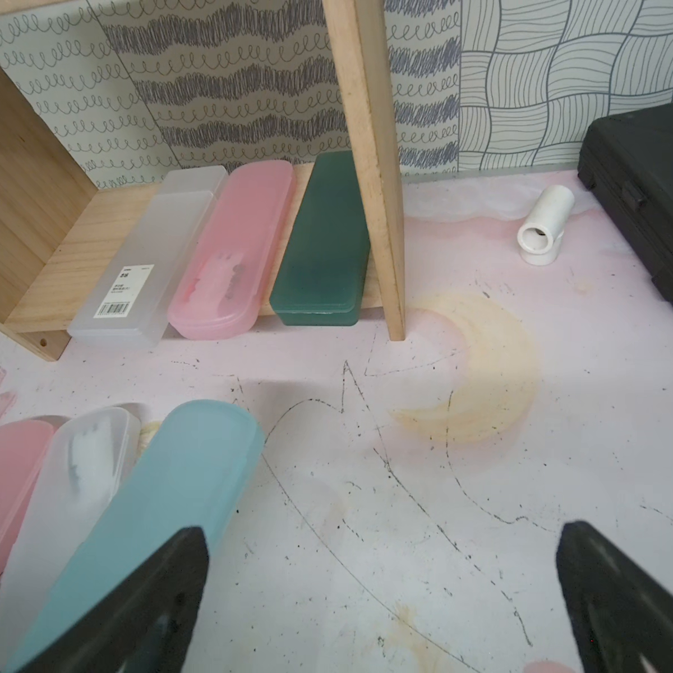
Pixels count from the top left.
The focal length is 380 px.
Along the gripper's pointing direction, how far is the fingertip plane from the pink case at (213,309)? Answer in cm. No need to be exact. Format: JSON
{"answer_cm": 22}
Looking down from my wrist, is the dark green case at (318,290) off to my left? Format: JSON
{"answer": true}
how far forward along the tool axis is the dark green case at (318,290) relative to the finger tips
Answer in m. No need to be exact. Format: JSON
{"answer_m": 0.22}
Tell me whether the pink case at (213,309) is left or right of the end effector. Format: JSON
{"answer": "left"}
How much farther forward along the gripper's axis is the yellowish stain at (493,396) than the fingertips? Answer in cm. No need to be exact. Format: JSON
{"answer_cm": 20}
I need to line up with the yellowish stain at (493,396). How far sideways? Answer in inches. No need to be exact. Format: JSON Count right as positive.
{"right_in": 4}
